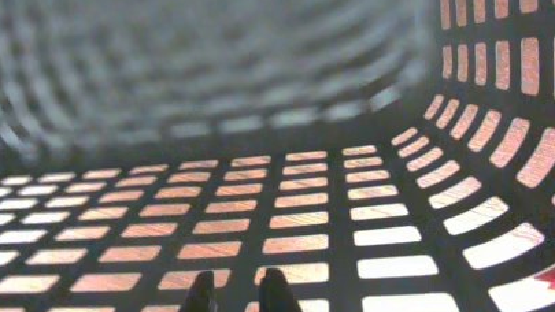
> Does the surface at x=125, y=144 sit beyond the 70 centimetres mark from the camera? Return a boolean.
False
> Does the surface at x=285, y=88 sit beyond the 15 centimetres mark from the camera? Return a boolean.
True
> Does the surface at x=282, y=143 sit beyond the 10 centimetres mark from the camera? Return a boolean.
True
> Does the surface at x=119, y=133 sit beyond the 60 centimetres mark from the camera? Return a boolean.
False
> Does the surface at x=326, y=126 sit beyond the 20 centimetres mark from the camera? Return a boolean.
True
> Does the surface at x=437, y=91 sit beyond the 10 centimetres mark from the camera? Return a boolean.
True
